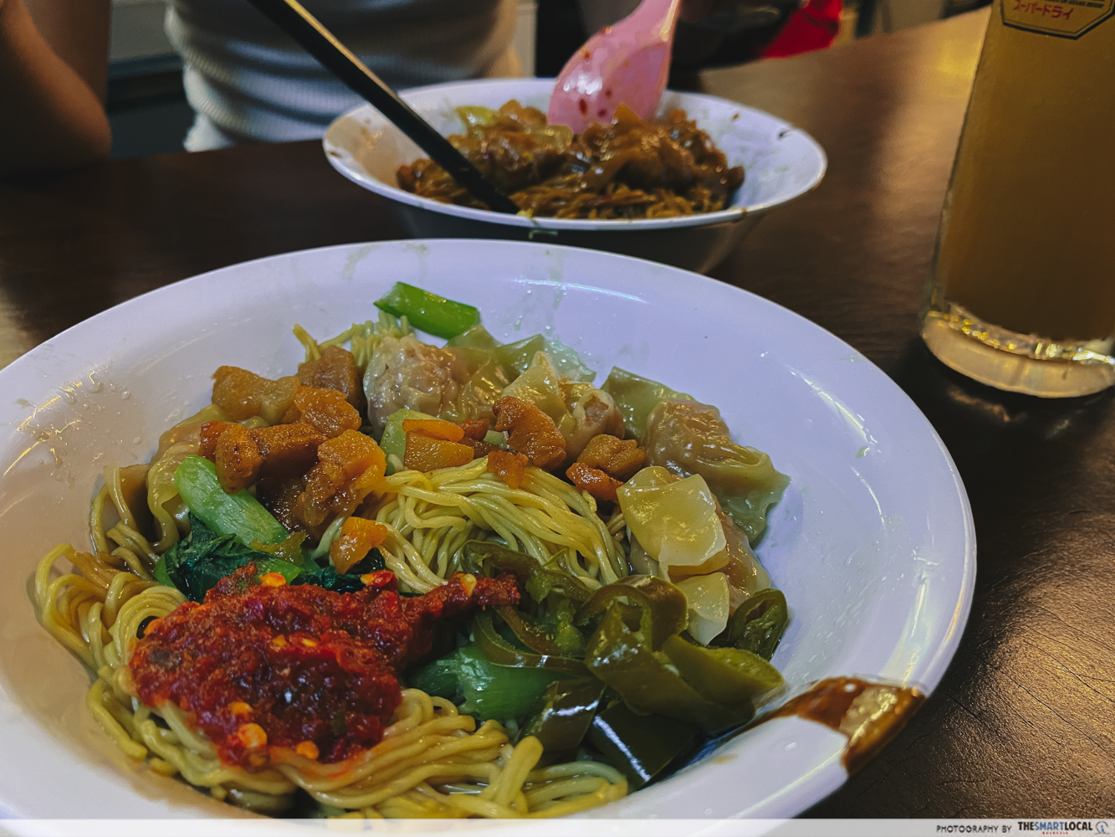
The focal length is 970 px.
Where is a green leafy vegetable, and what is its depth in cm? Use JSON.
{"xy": [233, 555], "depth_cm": 20.4}
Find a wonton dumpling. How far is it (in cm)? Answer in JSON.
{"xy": [713, 460], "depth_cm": 23.1}
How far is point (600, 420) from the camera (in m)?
0.242
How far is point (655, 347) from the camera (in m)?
0.263
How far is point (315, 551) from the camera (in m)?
0.216
